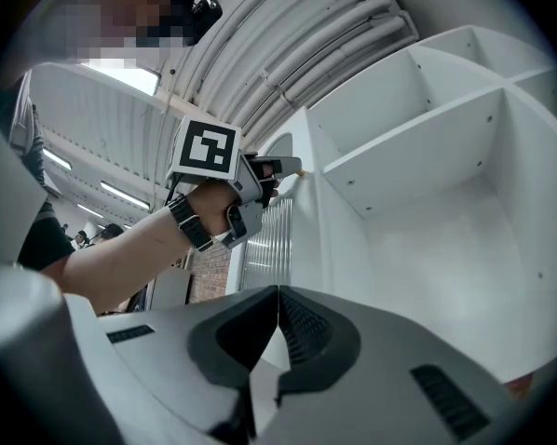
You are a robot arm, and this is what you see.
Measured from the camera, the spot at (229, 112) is one hundred nineteen centimetres away.
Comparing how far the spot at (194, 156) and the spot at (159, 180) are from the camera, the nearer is the spot at (194, 156).
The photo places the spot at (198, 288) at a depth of one hundred sixty-two centimetres.
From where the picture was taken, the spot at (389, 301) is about twenty-five centimetres away.
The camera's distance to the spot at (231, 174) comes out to fourteen centimetres.
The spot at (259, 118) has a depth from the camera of ninety-eight centimetres.
